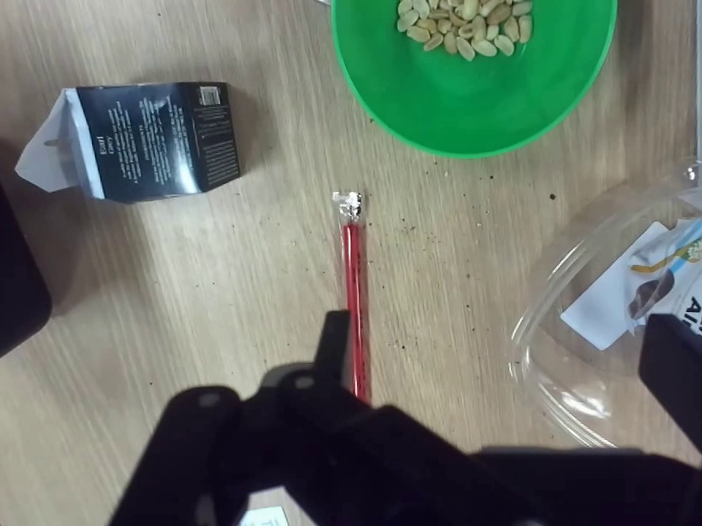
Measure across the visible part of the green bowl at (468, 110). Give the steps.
True size ≈ 14.2 cm
Edge pixels: (346, 78), (594, 78)
Apparent size = 594 - 346 = 248 px
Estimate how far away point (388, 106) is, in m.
0.330
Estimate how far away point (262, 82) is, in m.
0.379
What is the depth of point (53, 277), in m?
0.443
